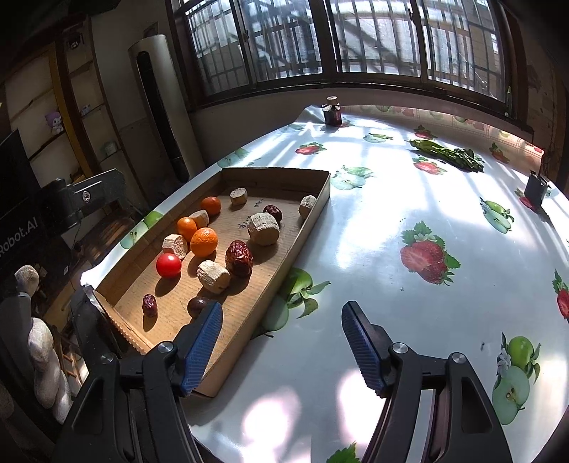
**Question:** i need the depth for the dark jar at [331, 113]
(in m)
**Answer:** 0.583 meters

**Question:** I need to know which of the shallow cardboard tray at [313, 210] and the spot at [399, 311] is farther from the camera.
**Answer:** the shallow cardboard tray at [313, 210]

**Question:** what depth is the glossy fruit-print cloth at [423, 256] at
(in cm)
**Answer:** 20.0 centimeters

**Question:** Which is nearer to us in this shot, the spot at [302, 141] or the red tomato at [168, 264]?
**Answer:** the red tomato at [168, 264]

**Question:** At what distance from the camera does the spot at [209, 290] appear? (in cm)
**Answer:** 20.0 centimeters

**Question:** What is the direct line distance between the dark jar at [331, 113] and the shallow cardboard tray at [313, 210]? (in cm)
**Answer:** 53.1 centimeters

